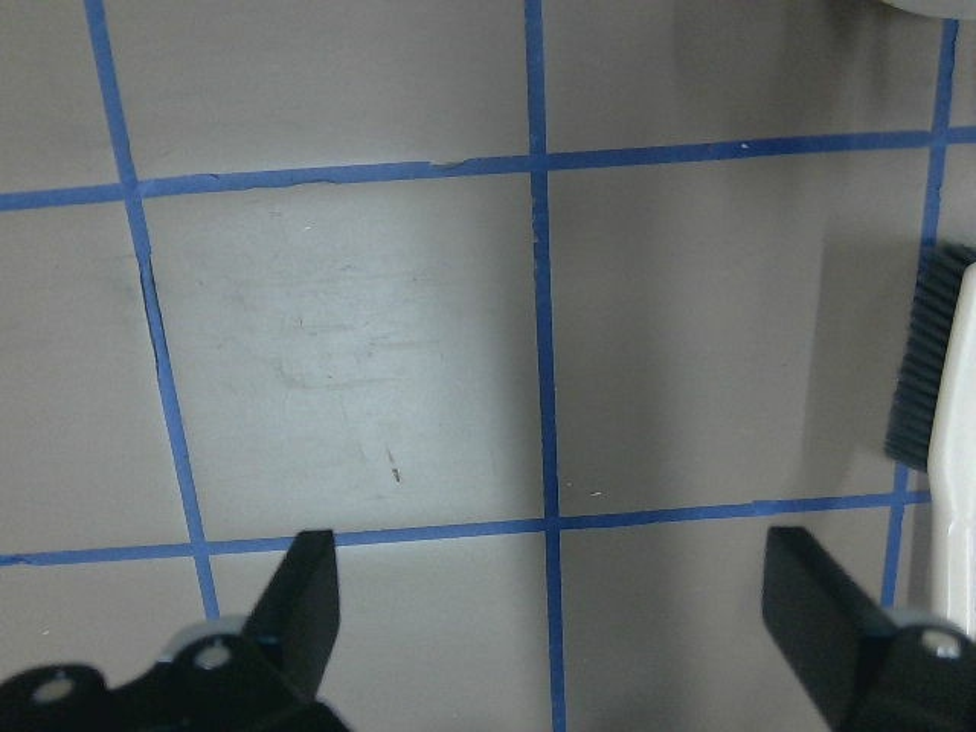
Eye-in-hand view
### What is the forward (approach-axis) distance from the jaw tips to the white brush handle at pixel (x=953, y=427)?
264 millimeters

### Is the white brush handle at pixel (x=953, y=427) further left than the gripper is? True or false?
False

